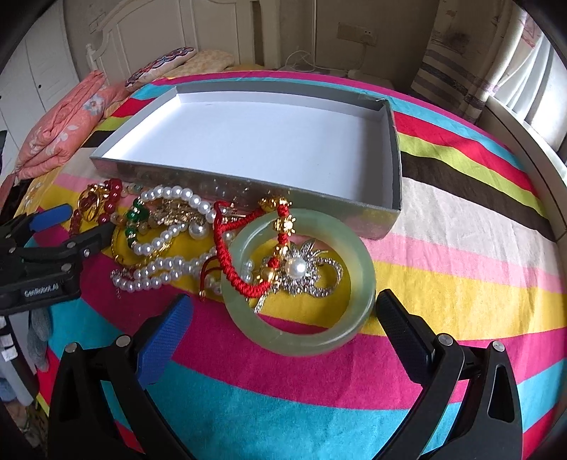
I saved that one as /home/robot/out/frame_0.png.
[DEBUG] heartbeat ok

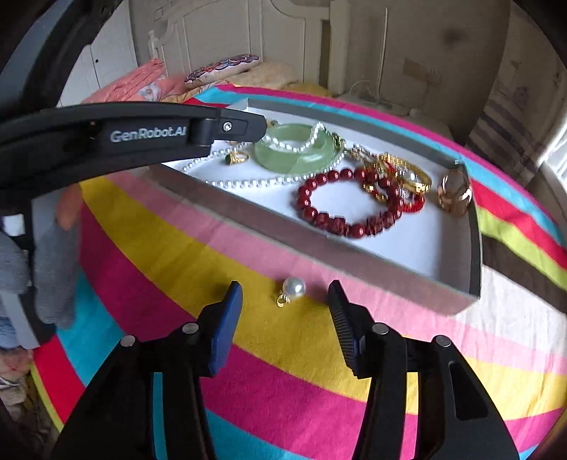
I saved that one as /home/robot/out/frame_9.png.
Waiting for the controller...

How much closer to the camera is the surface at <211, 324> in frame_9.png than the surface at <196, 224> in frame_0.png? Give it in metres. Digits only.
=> 0.048
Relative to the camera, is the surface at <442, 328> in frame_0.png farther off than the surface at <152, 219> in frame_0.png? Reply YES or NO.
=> NO
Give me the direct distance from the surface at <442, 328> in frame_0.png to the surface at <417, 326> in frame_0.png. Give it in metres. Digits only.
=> 0.054
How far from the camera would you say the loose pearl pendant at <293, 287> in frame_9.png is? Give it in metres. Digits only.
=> 0.121
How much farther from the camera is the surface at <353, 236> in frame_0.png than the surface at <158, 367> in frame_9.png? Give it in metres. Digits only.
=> 0.053
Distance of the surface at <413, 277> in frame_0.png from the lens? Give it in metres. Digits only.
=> 0.119
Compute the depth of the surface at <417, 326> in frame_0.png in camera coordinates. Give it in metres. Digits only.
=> 0.073
